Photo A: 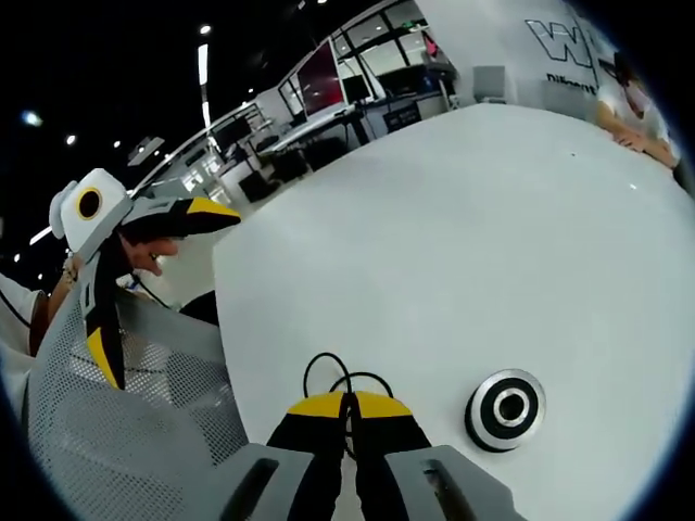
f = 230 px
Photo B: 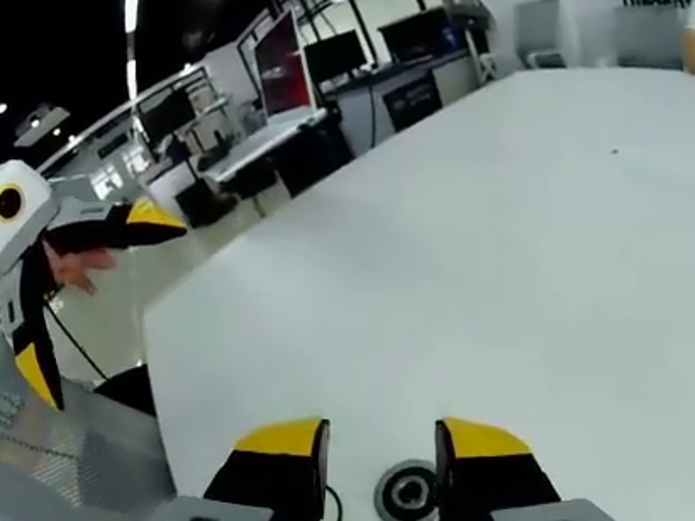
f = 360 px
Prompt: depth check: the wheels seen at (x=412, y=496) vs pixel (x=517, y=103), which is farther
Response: Pixel (x=517, y=103)

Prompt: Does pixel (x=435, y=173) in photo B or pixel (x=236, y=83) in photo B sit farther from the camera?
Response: Pixel (x=236, y=83) in photo B

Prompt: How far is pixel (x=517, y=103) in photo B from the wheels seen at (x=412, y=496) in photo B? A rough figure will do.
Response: 76 cm

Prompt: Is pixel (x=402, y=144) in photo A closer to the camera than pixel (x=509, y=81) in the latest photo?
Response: Yes

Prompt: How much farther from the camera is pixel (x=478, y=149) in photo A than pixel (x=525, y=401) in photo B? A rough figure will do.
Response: 13 cm

